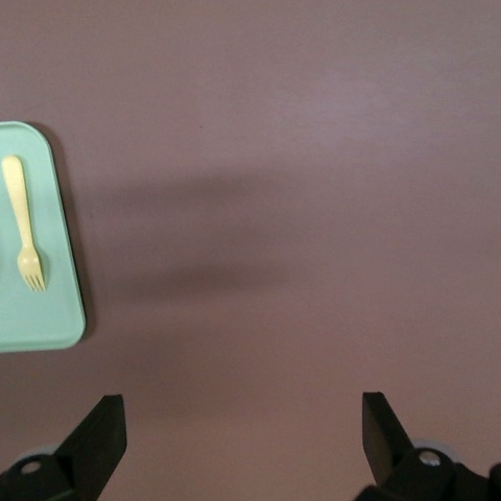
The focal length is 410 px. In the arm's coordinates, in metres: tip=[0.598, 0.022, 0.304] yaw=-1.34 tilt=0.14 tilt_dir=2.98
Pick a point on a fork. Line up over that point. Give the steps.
Fork: pixel (12, 167)
Where the gripper would land: (272, 239)
Offset right in the image: about -0.285 m
Offset up in the image: about 0.084 m
Image right, in the arm's axes = (cos(yaw), sin(yaw)) = (cos(-1.34), sin(-1.34)) = (0.229, -0.973)
Image up, in the arm's axes = (-sin(yaw), cos(yaw)) = (0.973, 0.229)
Move = offset right * image right + offset up * image up = -0.285 * (0.229, -0.973) + 0.084 * (0.973, 0.229) = (0.016, 0.297) m
Goal = tip + move = (0.598, 0.022) + (0.016, 0.297) = (0.614, 0.319) m
Length of the move = sqrt(0.016^2 + 0.297^2) = 0.297 m
Lined up before moving (within 0.02 m)? 0.297 >= 0.02, so no
